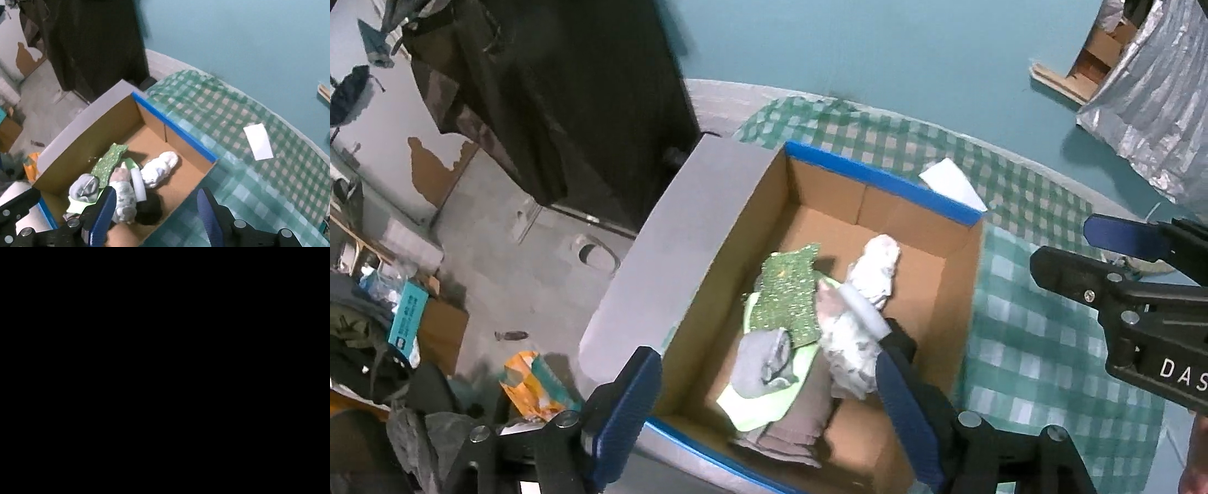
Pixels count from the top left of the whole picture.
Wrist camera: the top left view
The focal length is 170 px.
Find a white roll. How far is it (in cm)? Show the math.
Position in the image: (138, 184)
Endpoints: (134, 167), (142, 201)
Size in the image = √((142 − 134)² + (201 − 167)²) = 35 px
Actual size ≈ 7.0 cm
Depth = focal length × actual size ÷ size in the image = 170 × 7.0 ÷ 35 = 34.0 cm
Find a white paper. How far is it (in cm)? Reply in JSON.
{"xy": [258, 142], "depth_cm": 70.7}
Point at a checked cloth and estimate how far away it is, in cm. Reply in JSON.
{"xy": [246, 190], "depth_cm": 33.8}
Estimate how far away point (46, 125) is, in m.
1.377
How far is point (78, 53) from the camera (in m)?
0.671
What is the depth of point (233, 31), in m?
0.541
